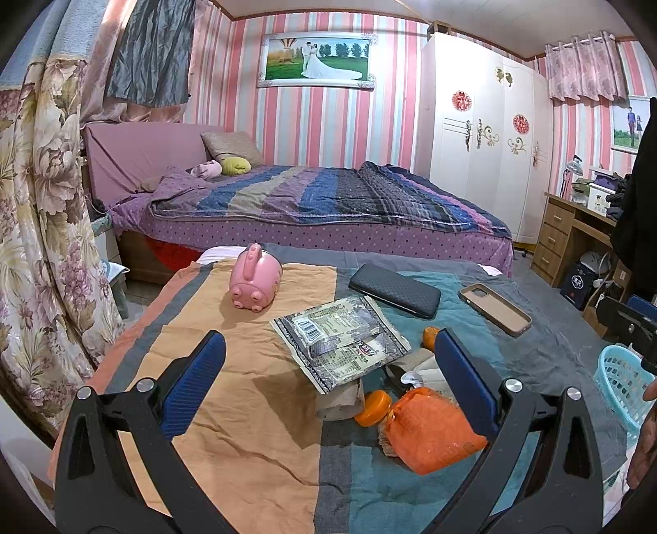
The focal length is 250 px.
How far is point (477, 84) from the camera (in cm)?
169.6
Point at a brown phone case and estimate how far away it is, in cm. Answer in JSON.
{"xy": [495, 308], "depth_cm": 38.2}
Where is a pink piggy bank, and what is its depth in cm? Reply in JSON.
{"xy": [255, 284], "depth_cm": 34.3}
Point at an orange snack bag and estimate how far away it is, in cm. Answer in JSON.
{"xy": [427, 431], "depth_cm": 15.4}
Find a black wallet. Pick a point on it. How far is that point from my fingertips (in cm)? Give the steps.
Where the fingertips would meet: pixel (327, 327), depth ≈ 13.1 cm
Black wallet: pixel (396, 290), depth ≈ 41.0 cm
Ahead = object depth - fingertip depth = 41.0 - 13.1 = 27.9 cm
Right of the fingertips ≈ 11.4 cm
Down from the fingertips ≈ 1.3 cm
Distance = √(ahead² + right² + down²) = √(27.9² + 11.4² + 1.3²) = 30.2 cm
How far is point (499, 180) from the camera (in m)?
2.050
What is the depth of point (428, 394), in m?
0.184
